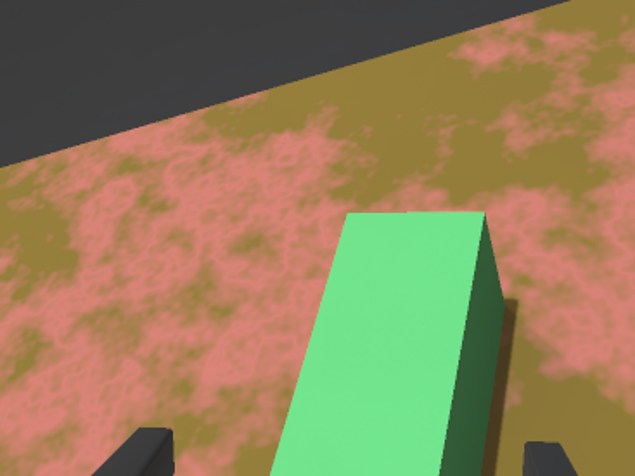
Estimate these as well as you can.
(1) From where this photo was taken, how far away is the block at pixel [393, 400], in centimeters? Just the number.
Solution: 21.1
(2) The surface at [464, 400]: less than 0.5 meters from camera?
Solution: yes
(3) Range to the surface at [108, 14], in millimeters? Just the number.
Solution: 2007
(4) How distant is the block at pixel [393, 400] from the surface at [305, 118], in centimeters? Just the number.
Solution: 19.2
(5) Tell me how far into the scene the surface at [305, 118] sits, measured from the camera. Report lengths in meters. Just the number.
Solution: 0.375
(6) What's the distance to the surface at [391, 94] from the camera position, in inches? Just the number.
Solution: 14.5
